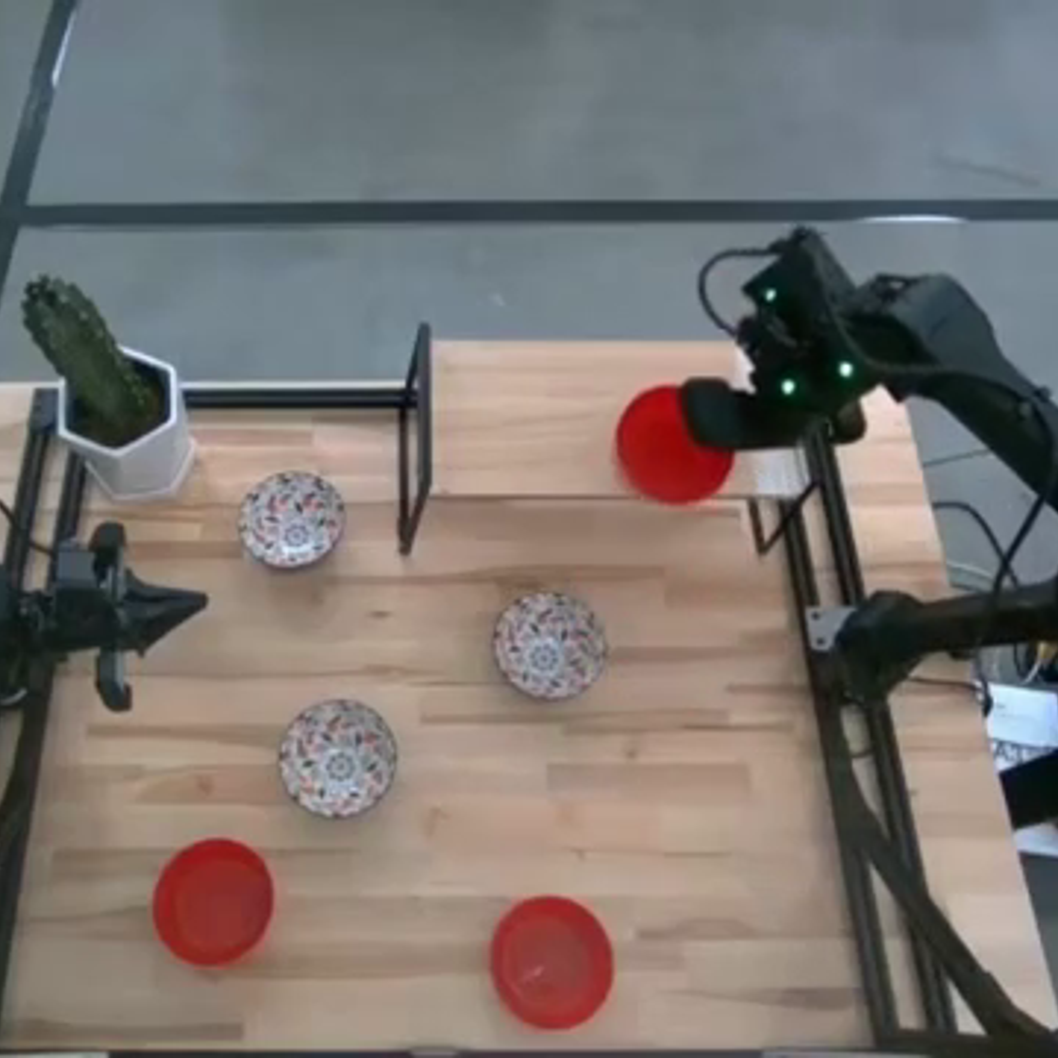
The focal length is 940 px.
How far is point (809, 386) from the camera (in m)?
0.768
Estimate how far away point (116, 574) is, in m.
0.906
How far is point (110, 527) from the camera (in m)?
0.907
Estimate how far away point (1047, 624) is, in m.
0.705
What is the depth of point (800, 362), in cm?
77.6
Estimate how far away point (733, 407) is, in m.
0.808
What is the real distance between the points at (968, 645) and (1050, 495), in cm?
20.4
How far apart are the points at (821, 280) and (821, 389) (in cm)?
8.8
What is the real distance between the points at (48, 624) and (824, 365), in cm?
69.8
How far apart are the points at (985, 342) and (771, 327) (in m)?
0.192
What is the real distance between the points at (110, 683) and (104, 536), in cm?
16.0
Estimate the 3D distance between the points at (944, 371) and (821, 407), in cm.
12.3
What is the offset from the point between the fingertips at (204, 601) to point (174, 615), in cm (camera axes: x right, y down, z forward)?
-2.5, 1.3, -1.3
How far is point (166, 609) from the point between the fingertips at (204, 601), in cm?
3.8
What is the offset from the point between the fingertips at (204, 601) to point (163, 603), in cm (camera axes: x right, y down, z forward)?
-3.5, 0.1, -1.7
